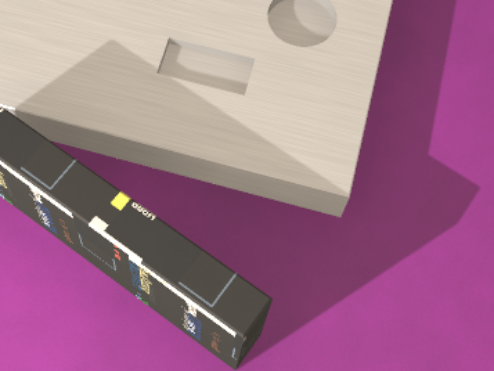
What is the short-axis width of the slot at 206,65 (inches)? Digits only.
0.7
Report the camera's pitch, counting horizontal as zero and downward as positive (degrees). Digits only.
67
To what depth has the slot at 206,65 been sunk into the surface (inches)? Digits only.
0.2
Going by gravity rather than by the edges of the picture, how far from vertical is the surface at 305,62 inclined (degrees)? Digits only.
90
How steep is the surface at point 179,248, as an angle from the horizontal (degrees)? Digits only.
0
